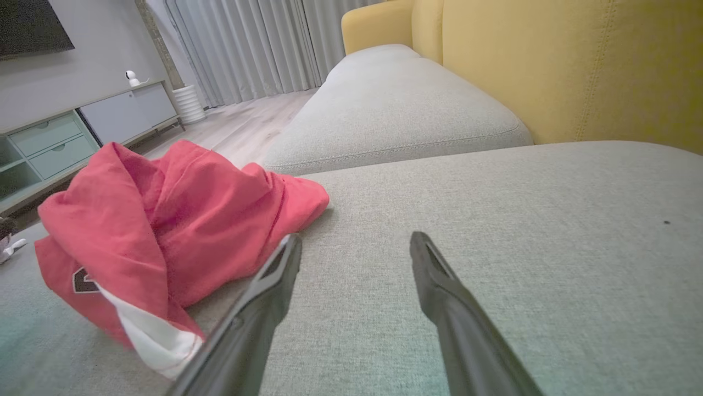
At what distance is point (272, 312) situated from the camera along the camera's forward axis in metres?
0.079

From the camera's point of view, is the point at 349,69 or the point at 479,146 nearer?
the point at 479,146

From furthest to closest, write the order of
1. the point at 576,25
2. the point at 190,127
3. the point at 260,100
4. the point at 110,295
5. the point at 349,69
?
the point at 260,100
the point at 190,127
the point at 349,69
the point at 576,25
the point at 110,295

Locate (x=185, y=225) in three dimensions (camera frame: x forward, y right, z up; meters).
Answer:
(0.184, -0.114, -0.004)

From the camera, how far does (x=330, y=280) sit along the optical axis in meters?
0.192

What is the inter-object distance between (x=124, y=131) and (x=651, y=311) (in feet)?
9.219

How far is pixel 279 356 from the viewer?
15.4 centimetres

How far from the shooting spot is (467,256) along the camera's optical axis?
190mm

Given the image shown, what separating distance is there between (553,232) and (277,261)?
0.201 m

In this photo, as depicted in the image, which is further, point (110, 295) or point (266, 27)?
point (266, 27)

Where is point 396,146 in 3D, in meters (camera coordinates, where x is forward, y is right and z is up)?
(0.506, 0.083, 0.138)

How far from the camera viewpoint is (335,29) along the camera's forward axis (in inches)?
119.68

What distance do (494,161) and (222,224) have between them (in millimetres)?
297

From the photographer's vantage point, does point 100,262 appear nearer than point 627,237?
Yes

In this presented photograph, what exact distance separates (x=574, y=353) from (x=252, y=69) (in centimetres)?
398.9

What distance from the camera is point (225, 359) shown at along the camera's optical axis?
0.198 ft

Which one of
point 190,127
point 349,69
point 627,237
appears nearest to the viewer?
point 627,237

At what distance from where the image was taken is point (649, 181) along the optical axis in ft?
0.762

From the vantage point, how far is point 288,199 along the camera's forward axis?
23.6 cm

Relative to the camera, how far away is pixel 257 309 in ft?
0.243

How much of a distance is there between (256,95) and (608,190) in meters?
3.945

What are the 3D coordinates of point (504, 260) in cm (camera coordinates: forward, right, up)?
(18.2, 10.3, -2.7)

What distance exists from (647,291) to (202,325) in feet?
0.896
